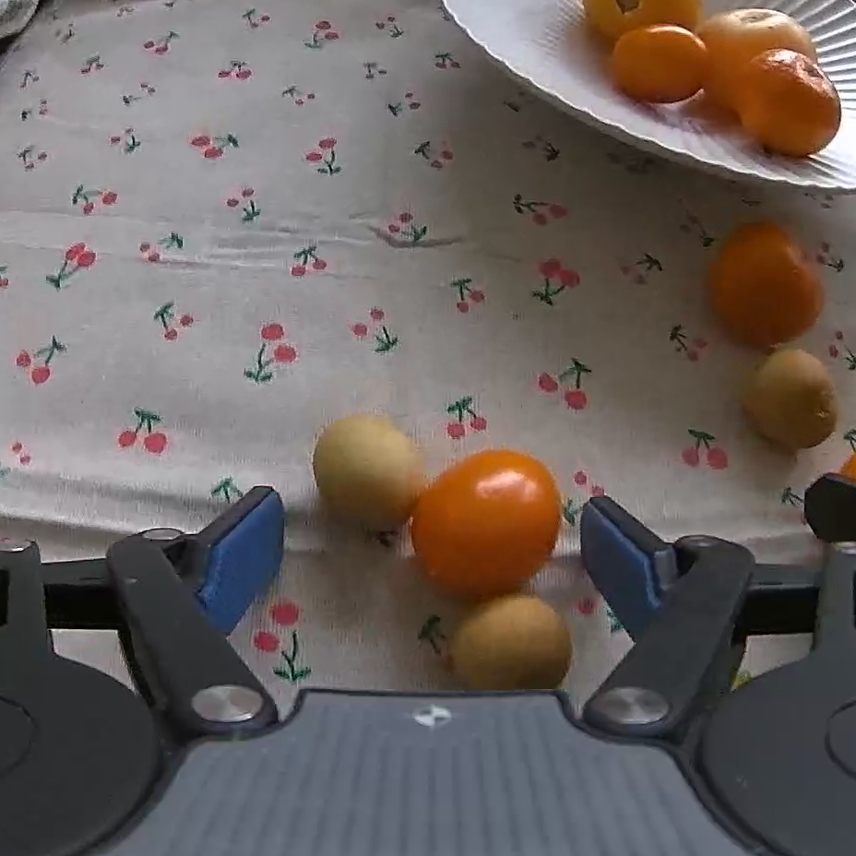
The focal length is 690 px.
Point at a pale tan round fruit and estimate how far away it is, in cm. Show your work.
Pixel: (365, 469)
Opposite edges: (315, 440), (418, 496)
Size in the image = √((418 − 315)² + (496 − 440)²) = 117 px
Actual size ≈ 2.7 cm
Distance = focal length × actual size ÷ size in the image = 690 × 2.7 ÷ 117 = 15.9 cm
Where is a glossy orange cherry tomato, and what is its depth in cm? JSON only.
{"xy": [483, 520], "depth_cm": 13.9}
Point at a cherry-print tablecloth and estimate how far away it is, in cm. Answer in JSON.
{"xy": [194, 267], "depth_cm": 19.9}
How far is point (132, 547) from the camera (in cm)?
9.4
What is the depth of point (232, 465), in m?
0.167
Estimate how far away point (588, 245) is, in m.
0.214
